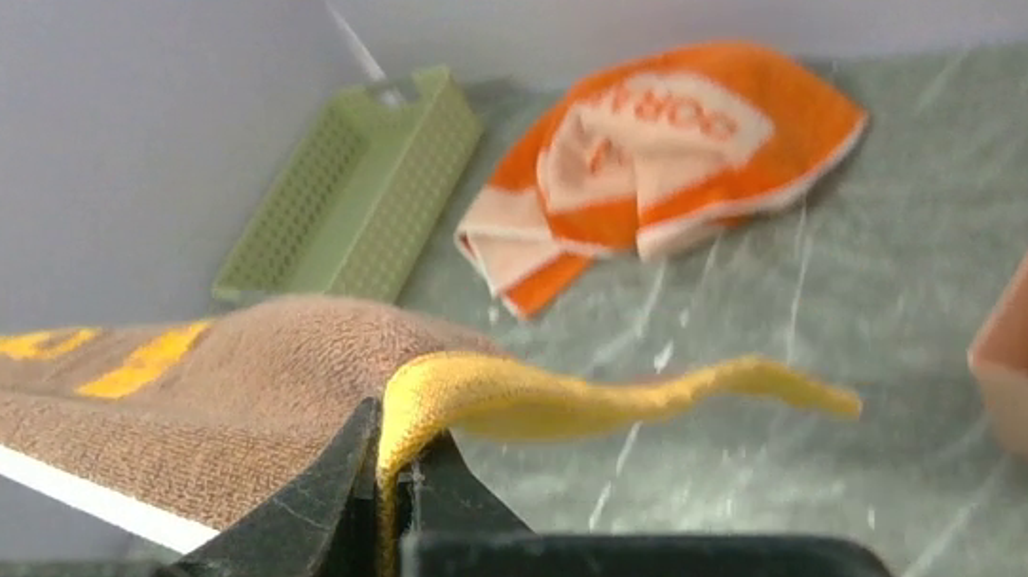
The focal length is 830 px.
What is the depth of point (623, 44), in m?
0.764
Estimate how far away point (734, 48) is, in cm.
62.0
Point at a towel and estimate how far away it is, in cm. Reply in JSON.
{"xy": [689, 141], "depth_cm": 59.2}
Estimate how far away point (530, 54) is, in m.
0.844
